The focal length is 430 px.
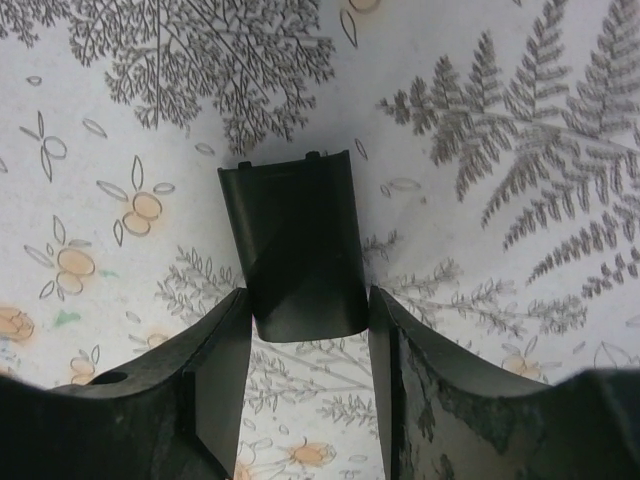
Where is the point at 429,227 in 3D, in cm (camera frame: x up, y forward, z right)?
(0.4, 14.4, 3.6)

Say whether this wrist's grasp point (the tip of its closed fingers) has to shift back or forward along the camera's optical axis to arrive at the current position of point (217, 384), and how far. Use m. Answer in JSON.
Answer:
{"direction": "back", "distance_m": 0.054}

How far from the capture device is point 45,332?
0.17m

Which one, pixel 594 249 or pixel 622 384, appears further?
pixel 594 249

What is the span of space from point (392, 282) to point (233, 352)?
0.212 feet

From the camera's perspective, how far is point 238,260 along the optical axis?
15.0cm

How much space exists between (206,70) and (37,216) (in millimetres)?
77

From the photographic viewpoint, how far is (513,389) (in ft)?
0.21

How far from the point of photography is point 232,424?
11.4 centimetres

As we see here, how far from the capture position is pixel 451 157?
0.13 metres

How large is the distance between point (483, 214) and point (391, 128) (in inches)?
1.68

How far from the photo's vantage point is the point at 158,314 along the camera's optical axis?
0.16 metres

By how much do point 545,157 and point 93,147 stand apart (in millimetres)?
138

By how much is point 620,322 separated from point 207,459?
15.7cm

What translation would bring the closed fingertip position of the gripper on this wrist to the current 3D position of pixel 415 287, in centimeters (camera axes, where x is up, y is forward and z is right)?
(0.3, 0.6, 3.8)

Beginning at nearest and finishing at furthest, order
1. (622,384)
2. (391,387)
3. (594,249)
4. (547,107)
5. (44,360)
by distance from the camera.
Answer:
1. (622,384)
2. (391,387)
3. (547,107)
4. (594,249)
5. (44,360)

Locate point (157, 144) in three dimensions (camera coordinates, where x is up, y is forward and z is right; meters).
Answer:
(0.029, 0.130, -0.049)

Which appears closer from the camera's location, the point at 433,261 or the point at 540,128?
the point at 540,128

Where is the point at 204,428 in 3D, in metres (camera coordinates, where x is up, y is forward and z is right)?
(-0.037, 0.083, -0.023)

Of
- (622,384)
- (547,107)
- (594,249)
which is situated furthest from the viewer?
(594,249)

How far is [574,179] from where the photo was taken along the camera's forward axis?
136 mm

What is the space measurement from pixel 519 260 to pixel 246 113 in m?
0.10

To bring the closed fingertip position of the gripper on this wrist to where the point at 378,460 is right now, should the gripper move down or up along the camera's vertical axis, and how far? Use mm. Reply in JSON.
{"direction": "down", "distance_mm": 84}

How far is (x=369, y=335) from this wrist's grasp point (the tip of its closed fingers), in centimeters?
2.4

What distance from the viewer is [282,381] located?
178 millimetres

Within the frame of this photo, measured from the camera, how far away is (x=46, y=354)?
17.1cm
